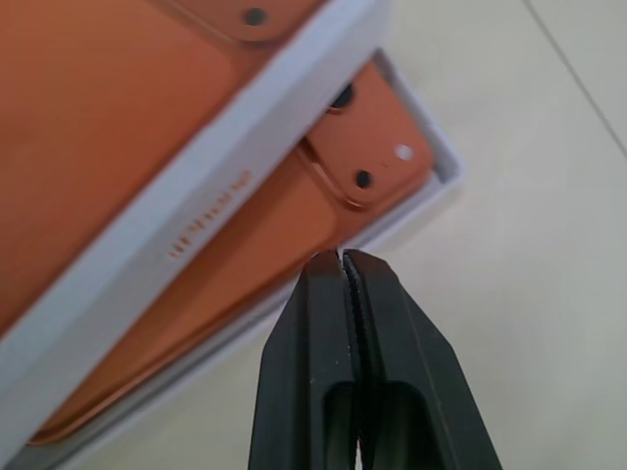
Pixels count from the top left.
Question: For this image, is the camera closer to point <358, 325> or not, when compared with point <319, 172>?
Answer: Yes.

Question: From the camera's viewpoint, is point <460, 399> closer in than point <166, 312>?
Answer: Yes.

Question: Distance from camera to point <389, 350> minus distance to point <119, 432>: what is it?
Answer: -0.070 m.

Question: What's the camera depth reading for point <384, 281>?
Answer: 0.075 m.

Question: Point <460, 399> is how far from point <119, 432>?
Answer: 0.122 m.

